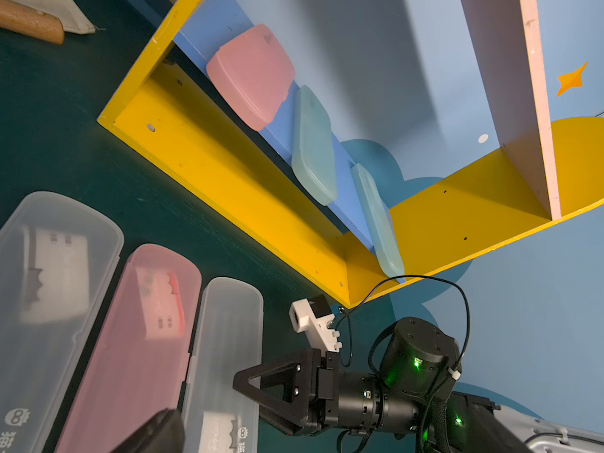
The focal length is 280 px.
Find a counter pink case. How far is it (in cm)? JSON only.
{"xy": [139, 362], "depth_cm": 25.0}
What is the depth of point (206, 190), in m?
0.396
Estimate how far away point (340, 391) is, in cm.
28.6
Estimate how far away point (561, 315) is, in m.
0.689
